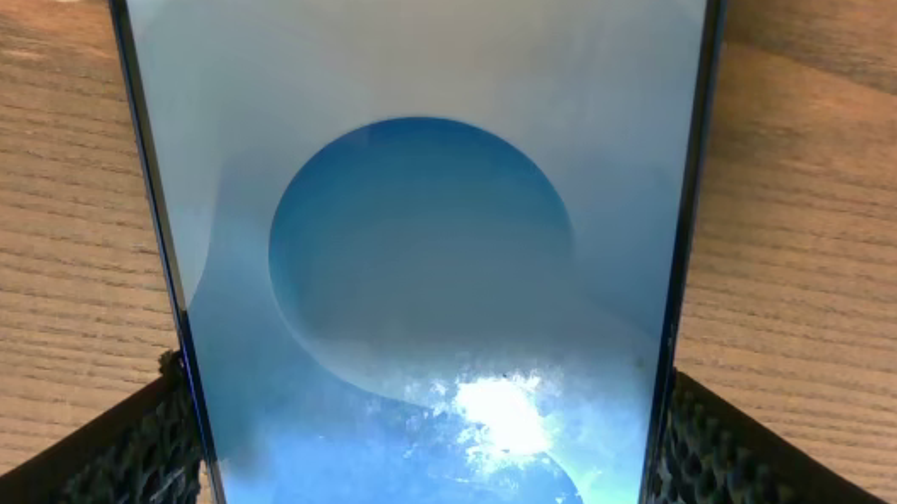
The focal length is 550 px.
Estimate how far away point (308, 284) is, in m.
0.08
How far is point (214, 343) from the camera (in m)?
0.08
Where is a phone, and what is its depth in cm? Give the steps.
Pixel: (418, 70)
Edge pixels: (153, 208), (692, 208)
Span in the image = 692 - 153 = 539 px
Actual span ≈ 7.4 cm
Depth = focal length · actual span / span in the image = 550 · 7.4 / 539 = 7.6 cm
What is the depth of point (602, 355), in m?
0.08
